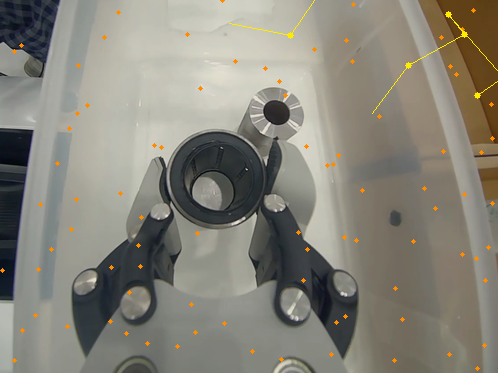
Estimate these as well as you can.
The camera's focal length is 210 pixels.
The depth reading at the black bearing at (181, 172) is 108mm.
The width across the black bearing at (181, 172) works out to 49mm.
